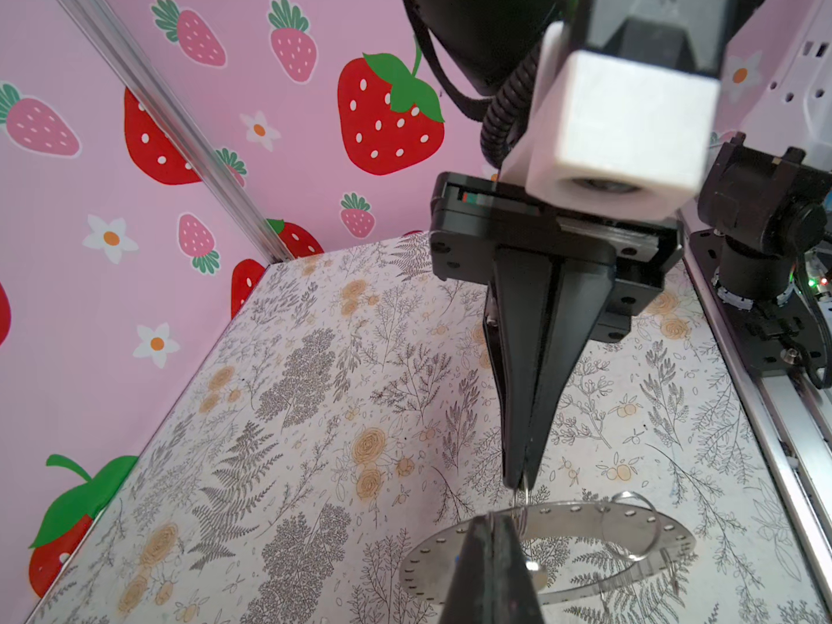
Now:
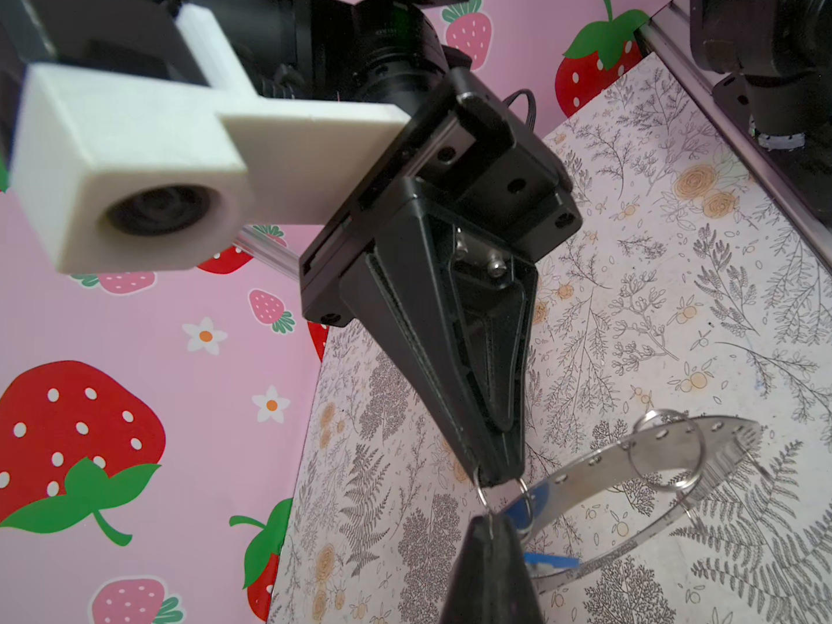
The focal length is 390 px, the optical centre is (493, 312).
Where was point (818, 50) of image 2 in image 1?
[793, 244]
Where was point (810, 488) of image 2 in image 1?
[695, 598]
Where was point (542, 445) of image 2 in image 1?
[461, 486]
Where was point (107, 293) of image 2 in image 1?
[13, 141]
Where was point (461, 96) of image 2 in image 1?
moved
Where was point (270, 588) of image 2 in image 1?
[64, 557]
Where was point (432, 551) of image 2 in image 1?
[304, 564]
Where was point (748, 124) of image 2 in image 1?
[712, 274]
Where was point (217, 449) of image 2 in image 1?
[70, 370]
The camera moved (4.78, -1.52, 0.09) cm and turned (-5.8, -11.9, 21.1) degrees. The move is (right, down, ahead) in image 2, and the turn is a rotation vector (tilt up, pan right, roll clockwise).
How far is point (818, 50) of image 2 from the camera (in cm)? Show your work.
Same point in image 1: (793, 244)
Lens distortion: small, but non-square pixels can throw off triangulation
Depth by eye ≈ 24.8 cm
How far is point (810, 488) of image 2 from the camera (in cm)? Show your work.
Same point in image 1: (695, 598)
Lens distortion: small, but non-square pixels can throw off triangulation
Depth by eye ≈ 24.0 cm
